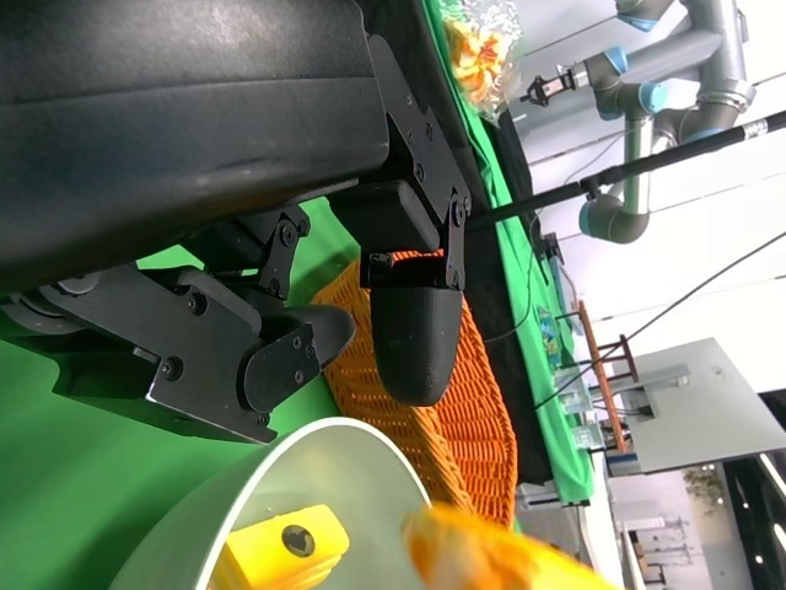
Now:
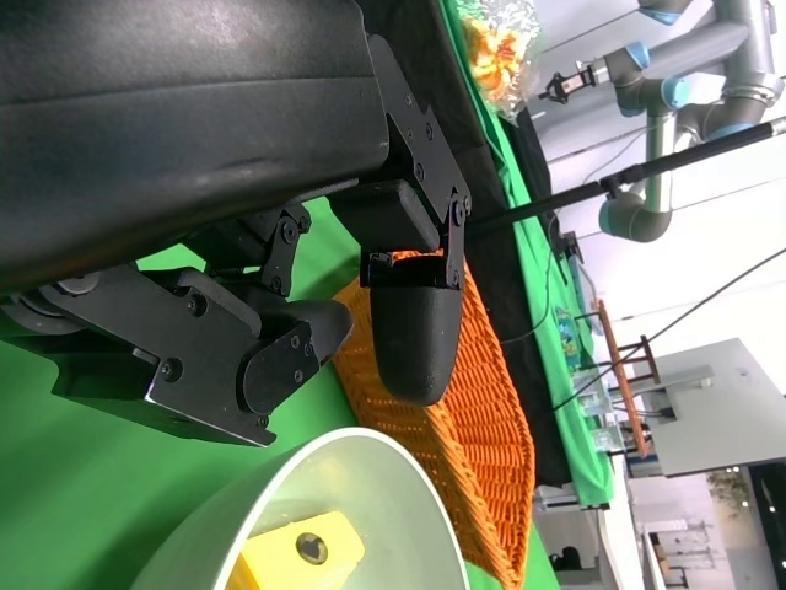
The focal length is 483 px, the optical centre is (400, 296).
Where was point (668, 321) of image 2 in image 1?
[645, 320]
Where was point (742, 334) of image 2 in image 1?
[717, 334]
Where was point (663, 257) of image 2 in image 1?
[641, 258]
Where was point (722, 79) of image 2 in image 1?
[697, 85]
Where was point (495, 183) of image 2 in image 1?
[478, 184]
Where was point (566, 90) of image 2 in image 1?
[547, 93]
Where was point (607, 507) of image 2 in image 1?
[587, 503]
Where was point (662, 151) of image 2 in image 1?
[640, 153]
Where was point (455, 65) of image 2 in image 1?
[437, 66]
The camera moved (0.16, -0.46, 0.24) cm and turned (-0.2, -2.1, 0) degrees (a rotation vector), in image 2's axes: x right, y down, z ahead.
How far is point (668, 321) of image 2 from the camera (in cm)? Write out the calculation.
In image 1: (645, 320)
Lens distortion: small
Corrected for the turn = (645, 320) rotated by (0.2, 2.1, 0) degrees = (668, 319)
Shift in y = 319 - 321 = -2 px, too small to triangulate
Depth by eye: about 207.4 cm
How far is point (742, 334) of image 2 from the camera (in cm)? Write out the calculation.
In image 1: (717, 334)
Lens distortion: small
Corrected for the turn = (717, 334) rotated by (0.2, 2.1, 0) degrees = (743, 333)
Shift in x = 743 - 742 = 1 px, too small to triangulate
Depth by eye: about 198.8 cm
